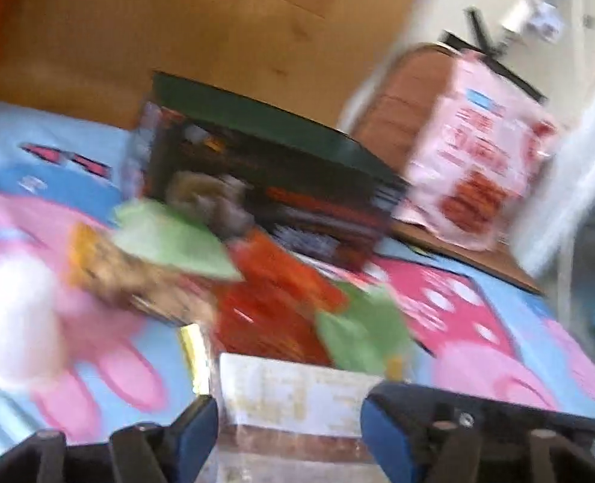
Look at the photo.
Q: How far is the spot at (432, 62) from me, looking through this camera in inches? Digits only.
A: 20.3
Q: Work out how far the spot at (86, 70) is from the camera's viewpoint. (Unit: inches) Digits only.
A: 16.2
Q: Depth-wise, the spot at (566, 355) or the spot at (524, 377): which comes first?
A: spot at (524, 377)
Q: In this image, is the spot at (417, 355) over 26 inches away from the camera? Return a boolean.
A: false
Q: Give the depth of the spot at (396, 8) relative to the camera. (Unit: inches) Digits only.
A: 18.0
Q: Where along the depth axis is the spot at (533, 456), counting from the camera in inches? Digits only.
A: 2.9
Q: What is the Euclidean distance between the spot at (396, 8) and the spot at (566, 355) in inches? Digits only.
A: 17.5
